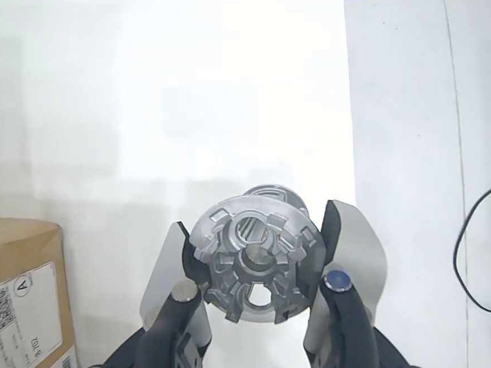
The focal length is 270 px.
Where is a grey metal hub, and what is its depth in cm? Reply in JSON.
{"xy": [260, 236], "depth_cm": 10.7}
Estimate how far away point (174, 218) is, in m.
0.217
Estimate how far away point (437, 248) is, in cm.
78.3
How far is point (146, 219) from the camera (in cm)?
21.8
